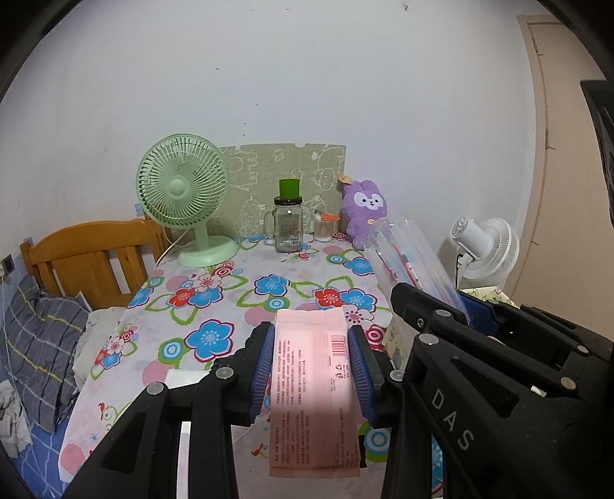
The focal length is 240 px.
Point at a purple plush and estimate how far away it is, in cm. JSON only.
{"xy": [362, 209], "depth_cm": 63.2}
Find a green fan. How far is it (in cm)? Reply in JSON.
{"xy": [184, 199], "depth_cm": 42.6}
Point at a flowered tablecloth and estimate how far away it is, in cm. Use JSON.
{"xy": [215, 291], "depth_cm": 45.5}
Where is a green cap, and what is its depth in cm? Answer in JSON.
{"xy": [289, 188], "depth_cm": 55.2}
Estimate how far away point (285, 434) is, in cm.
8.3
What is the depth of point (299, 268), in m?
0.547
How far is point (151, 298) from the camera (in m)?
0.422
